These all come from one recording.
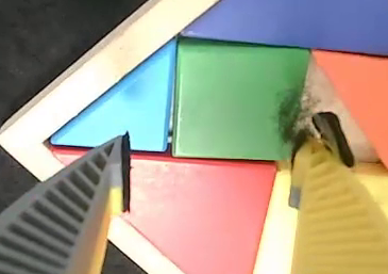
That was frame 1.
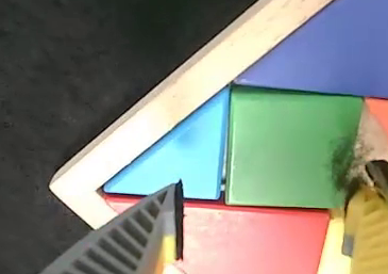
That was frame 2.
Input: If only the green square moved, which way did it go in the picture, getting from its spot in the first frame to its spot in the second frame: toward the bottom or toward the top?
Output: Toward the bottom
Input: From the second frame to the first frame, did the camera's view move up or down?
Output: Down
